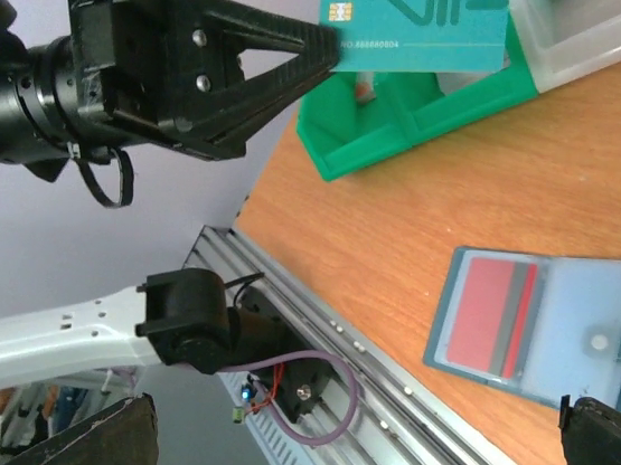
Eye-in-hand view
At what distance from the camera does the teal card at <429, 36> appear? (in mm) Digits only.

195

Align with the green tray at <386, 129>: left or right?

right

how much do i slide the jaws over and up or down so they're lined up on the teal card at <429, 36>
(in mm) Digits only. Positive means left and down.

[-31, -79]

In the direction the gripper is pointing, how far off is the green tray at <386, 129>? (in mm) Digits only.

367

